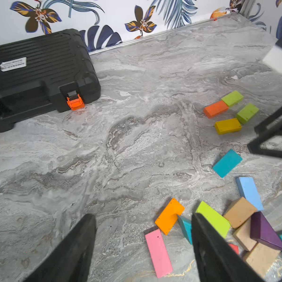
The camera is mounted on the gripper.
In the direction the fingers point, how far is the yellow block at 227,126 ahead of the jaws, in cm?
29.9 cm
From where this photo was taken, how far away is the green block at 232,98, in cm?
43.9 cm
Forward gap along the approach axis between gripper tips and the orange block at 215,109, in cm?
34.4 cm
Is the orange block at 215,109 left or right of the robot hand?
Right
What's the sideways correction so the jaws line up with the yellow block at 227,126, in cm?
21.2 cm right
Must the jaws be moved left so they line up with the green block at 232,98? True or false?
False
